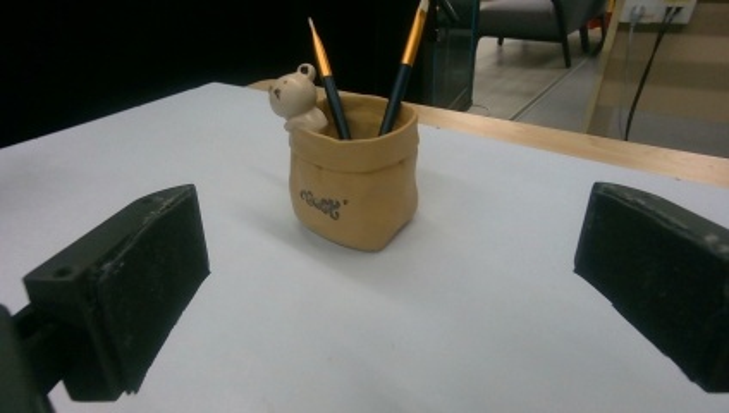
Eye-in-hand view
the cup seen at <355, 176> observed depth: 20.4 centimeters
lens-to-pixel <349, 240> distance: 23.0 centimeters
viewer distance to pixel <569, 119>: 205.1 centimeters
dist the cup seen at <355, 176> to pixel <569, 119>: 222.0 centimeters
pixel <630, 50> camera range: 118.8 centimeters
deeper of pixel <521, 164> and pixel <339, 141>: pixel <521, 164>
